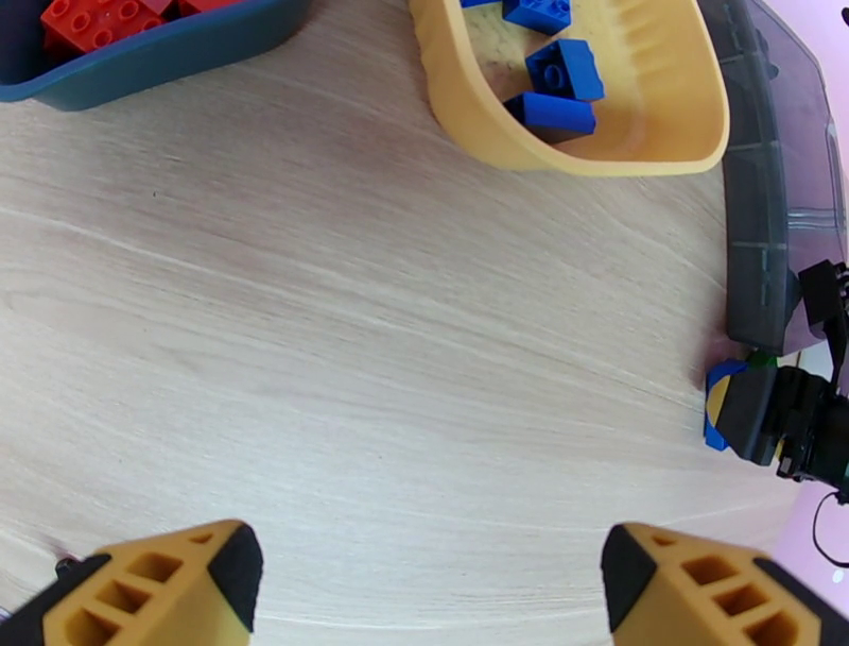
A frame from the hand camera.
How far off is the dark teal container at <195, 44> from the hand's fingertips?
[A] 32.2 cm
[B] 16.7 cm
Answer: [B]
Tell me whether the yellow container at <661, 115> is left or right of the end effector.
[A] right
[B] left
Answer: [A]
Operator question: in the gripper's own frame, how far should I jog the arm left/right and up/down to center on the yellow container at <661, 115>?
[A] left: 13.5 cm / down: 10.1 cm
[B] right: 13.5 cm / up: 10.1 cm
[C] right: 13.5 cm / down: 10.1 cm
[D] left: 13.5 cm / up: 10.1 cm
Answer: [B]
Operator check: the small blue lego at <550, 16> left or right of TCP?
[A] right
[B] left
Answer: [A]
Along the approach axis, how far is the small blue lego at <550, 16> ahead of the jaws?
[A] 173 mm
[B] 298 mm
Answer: [A]
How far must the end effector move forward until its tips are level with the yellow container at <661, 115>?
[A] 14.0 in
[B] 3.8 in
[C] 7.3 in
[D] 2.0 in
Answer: [C]
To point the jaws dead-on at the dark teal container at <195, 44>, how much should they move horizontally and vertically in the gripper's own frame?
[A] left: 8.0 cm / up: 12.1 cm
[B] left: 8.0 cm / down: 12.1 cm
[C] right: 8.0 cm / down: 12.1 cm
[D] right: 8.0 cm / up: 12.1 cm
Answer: [A]
